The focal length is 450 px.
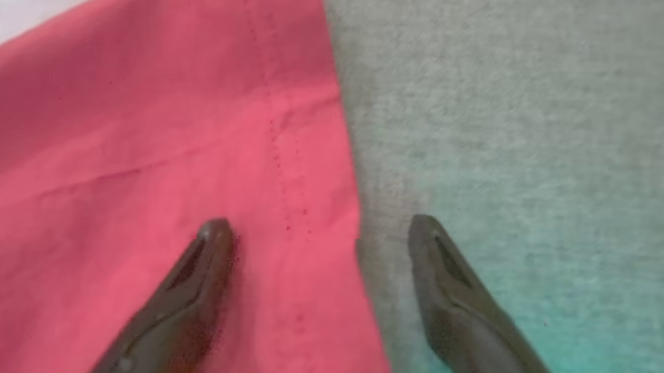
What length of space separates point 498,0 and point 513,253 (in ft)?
0.222

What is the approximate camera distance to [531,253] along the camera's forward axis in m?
0.091

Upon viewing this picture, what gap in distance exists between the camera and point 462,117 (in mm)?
105

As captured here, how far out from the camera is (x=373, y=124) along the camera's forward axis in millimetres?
106

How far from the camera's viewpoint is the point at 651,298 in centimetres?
8.5

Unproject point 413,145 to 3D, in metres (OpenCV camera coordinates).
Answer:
(0.018, -0.009, 0.103)

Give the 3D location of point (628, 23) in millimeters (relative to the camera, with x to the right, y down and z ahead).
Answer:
(72, -39, 110)

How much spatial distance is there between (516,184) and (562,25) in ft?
0.148

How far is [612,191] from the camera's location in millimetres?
94

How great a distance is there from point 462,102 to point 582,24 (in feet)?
0.121

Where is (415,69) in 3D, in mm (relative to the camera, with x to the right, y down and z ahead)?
(21, -29, 112)

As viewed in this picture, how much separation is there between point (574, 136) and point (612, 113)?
10 millimetres

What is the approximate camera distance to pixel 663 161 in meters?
0.095

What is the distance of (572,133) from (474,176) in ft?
0.077

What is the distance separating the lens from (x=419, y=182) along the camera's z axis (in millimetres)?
99

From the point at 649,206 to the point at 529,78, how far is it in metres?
0.038

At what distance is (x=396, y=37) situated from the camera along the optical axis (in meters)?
0.117

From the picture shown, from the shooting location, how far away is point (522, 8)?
0.380 ft
